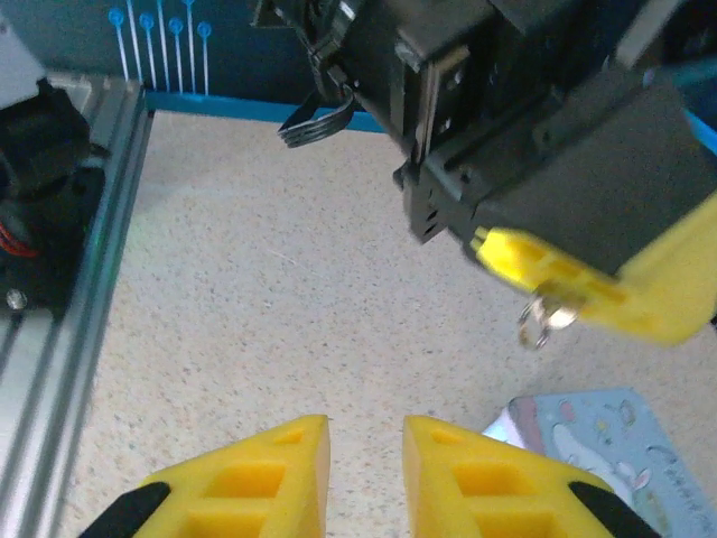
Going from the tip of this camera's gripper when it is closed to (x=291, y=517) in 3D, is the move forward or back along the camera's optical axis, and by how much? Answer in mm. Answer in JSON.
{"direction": "back", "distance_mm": 36}

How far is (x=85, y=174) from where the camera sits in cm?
48.5

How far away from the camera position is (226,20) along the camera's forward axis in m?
0.60

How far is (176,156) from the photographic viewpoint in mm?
552

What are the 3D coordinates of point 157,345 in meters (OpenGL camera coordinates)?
(-0.177, -0.063, -0.381)

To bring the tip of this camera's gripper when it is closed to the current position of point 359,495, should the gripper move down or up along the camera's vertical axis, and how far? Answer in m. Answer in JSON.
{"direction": "down", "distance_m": 0.137}

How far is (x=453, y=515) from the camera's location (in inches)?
2.22

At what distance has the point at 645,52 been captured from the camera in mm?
142

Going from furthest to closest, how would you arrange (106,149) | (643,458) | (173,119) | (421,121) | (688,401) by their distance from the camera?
(173,119), (106,149), (688,401), (643,458), (421,121)

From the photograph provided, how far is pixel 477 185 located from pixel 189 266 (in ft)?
1.26

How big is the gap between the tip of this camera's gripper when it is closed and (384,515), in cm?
28.1

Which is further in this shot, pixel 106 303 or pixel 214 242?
pixel 214 242

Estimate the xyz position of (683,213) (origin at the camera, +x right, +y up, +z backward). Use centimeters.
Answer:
(8.0, 1.5, -10.7)

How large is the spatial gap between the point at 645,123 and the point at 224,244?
42.4cm

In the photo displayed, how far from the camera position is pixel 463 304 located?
1.613 ft

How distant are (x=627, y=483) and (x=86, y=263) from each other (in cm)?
49.3

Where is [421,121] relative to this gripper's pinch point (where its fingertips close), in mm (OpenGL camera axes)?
(15, 75, -24)

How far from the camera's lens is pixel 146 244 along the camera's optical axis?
45.1cm

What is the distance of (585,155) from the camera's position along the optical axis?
11.2cm

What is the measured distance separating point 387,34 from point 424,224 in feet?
0.21

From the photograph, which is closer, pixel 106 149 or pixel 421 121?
pixel 421 121

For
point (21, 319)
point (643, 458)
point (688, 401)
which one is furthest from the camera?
point (688, 401)

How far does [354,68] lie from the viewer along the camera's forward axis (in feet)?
0.46

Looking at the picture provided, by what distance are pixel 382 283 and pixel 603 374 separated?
25.7cm

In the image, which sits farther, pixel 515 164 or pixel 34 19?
pixel 34 19

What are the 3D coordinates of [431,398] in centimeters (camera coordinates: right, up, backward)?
(6.6, -11.5, -40.5)

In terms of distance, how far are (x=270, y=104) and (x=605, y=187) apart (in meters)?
0.67
